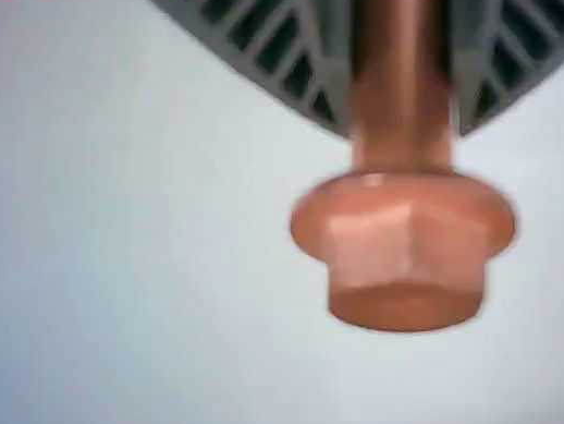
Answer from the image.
Input: Tell me how far into the scene the surface at <193, 354> sits, measured from the camera.
Output: 18.8 cm
Input: How far away from the viewer does the surface at <424, 146> sit?
Output: 8.1 cm
Input: How far is the surface at <265, 295> from where the picture was taken?
Output: 18.5 cm
Input: Camera-to-surface at <540, 266> range?
Output: 18.9 cm
Input: If I drew a straight line from the surface at <25, 249> to the surface at <86, 170>, how long would it be?
Output: 3.7 cm
Input: What's the distance between the surface at <424, 146> and the surface at <540, 266>?
Output: 13.4 cm
Input: how far away is the surface at <86, 170> from the camera in this shot
Output: 17.4 cm
